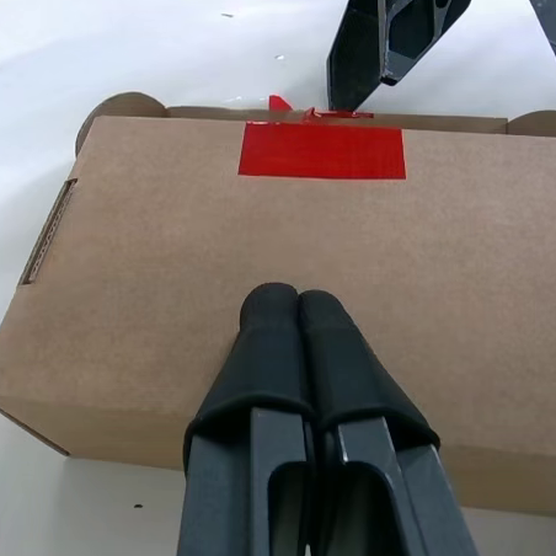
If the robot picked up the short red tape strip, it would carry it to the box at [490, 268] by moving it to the right in the frame.
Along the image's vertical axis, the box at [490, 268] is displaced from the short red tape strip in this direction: down.
